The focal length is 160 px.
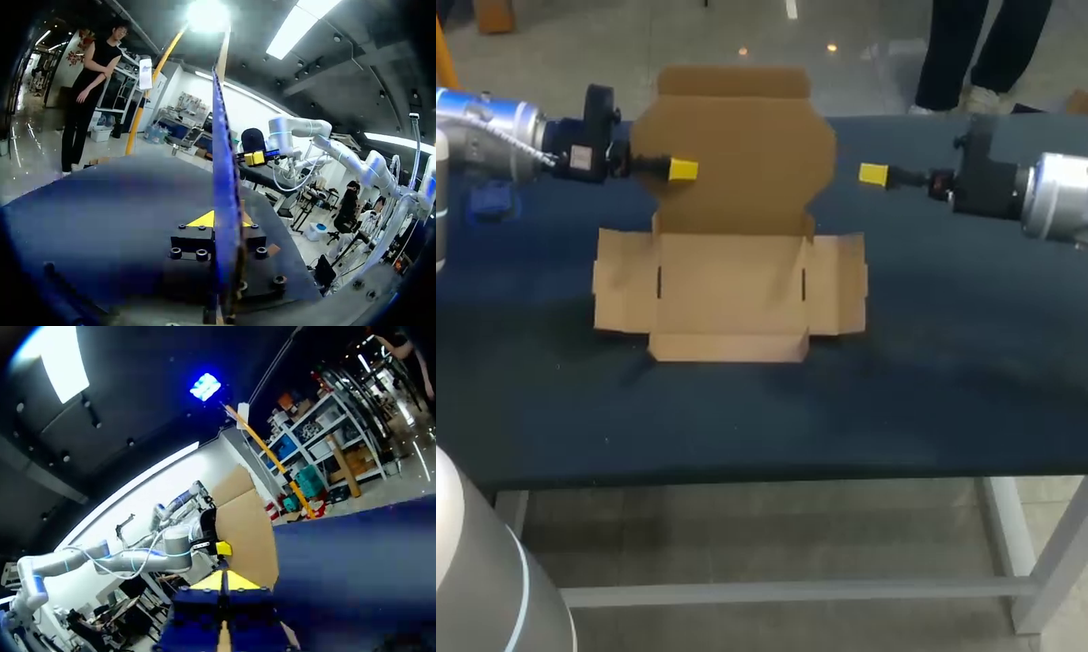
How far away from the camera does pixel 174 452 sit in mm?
3132

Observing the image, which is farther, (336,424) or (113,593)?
(113,593)

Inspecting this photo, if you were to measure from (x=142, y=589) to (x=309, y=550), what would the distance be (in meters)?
2.097

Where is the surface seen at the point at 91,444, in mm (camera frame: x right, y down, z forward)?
(-2230, -871, 2160)

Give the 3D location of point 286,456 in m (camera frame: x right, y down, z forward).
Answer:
(1.316, -0.660, 2.917)

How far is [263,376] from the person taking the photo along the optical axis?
263.8 centimetres

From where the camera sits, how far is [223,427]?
150.42 inches

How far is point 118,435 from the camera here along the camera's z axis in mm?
2533

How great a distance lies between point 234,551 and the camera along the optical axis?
0.293 m

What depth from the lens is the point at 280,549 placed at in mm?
524

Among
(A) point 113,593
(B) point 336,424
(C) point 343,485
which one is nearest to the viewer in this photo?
(B) point 336,424

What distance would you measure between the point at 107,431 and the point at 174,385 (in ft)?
4.585

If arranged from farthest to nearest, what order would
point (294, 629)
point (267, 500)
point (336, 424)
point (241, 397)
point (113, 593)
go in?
1. point (267, 500)
2. point (241, 397)
3. point (113, 593)
4. point (336, 424)
5. point (294, 629)

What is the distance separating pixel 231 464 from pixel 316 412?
229.3 centimetres

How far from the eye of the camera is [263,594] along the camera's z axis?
0.070 metres

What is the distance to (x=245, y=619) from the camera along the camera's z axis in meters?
0.056

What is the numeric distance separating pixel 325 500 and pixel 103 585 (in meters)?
4.638

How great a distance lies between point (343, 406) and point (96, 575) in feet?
17.258

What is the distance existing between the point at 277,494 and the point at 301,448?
141.2 centimetres

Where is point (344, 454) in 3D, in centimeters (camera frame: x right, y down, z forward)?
(182.1, -56.9, 180.2)

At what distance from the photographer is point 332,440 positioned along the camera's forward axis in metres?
1.783

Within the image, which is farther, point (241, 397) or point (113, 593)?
point (241, 397)

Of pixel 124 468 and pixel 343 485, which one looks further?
pixel 124 468
